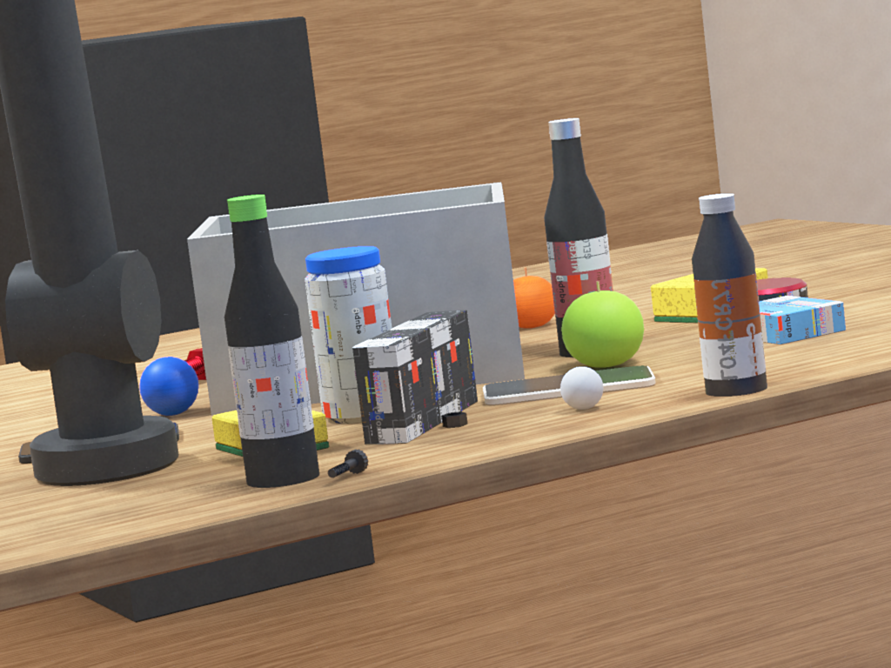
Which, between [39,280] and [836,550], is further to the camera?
[836,550]

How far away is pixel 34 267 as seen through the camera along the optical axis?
2.052 metres

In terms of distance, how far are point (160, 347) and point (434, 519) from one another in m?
2.006

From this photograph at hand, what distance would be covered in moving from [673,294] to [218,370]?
508mm

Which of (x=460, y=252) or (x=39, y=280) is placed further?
(x=460, y=252)

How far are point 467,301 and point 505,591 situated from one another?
6.310 ft

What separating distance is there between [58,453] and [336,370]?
26.9 centimetres

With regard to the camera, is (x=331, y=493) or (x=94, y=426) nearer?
(x=331, y=493)

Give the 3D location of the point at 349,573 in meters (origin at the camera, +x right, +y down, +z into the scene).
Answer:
(-0.175, 0.435, 4.401)

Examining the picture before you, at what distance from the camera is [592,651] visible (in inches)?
146.81

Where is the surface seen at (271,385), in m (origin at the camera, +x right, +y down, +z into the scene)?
(-0.139, 0.041, 1.927)

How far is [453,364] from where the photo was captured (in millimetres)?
2158

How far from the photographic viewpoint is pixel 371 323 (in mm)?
2162

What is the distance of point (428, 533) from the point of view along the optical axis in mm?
4636

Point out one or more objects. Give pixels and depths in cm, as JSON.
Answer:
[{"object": "phone", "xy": [553, 384], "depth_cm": 220.0}]

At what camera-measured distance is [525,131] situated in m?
6.691

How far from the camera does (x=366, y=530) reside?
14.537 feet

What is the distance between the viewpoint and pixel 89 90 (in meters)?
2.033
